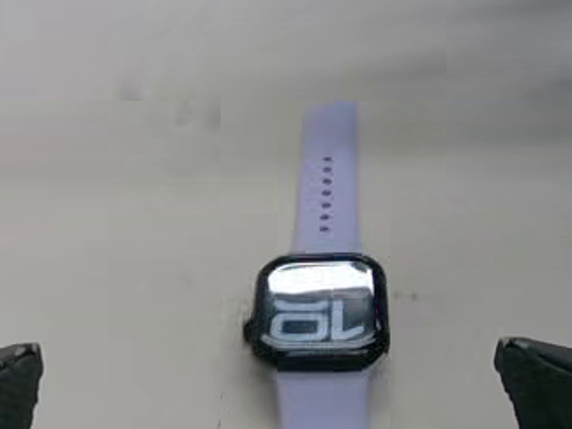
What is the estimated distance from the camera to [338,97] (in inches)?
14.36

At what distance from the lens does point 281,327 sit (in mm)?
215

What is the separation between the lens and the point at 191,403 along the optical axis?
0.701ft

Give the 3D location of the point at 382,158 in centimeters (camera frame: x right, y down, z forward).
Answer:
(4.1, -2.4, 31.7)

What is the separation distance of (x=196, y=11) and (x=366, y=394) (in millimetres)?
347

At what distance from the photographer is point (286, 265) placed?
0.24m

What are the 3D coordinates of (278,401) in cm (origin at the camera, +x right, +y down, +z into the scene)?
(-0.3, 5.8, 21.1)

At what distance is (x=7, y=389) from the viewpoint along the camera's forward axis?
8.4cm

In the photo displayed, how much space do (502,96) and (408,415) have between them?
0.19 metres

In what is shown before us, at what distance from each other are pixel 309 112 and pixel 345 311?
0.16 meters

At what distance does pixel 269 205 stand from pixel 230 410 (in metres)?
0.11

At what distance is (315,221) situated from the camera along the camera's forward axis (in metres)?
0.29

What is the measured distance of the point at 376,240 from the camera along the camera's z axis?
0.885 feet

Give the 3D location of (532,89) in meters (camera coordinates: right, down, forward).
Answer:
(0.114, -0.057, 0.344)

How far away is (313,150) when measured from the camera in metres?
0.33

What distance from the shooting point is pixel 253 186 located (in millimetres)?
312

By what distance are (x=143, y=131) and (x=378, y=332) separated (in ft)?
0.66

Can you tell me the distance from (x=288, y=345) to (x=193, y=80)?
232 millimetres
